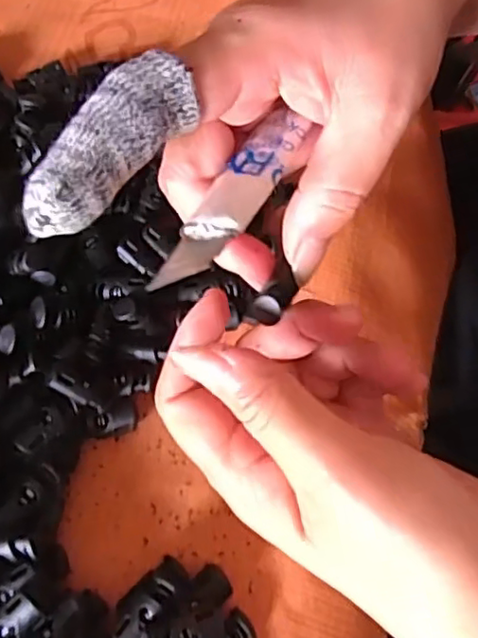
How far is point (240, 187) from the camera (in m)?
0.175
